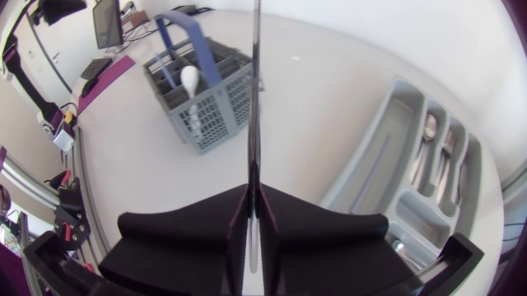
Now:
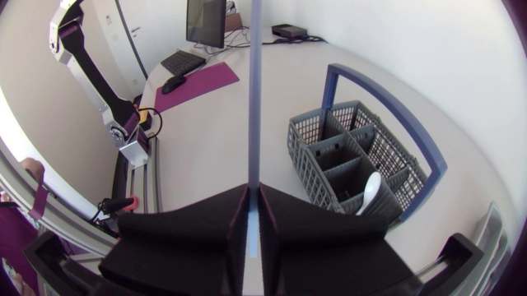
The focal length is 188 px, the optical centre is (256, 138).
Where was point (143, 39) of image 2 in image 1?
[64, 61]
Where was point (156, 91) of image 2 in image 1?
[78, 98]
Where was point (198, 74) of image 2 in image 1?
[107, 71]
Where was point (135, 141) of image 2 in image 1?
[62, 131]
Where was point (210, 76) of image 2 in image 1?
[115, 69]
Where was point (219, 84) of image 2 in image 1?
[121, 72]
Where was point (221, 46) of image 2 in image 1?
[122, 42]
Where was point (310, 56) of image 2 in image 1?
hidden
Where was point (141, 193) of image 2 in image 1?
[71, 167]
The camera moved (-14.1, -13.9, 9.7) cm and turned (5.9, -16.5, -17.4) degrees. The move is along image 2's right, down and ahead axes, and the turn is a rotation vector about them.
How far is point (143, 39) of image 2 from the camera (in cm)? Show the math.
Match in image 1: (64, 61)
Lens distortion: too large to triangulate
Depth ~ 203.1 cm
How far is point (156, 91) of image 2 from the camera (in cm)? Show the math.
Match in image 1: (78, 98)
Lens distortion: too large to triangulate
Depth ~ 76.8 cm
